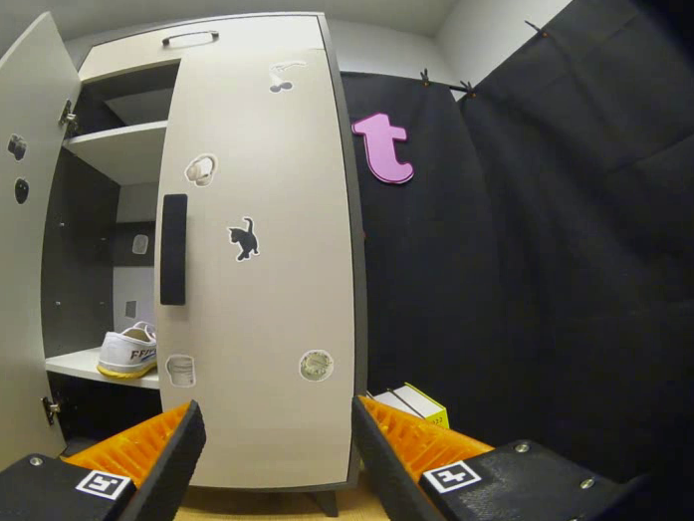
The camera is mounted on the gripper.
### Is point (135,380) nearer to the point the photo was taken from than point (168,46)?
Yep

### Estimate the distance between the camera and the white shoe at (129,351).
14.3 in

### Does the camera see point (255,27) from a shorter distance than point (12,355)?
Nope

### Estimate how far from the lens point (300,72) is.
17.9 in

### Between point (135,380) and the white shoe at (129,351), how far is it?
2.1 in

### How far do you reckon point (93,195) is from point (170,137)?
12.0 in

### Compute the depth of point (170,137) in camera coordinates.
15.4 in

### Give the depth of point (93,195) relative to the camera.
20.0 in

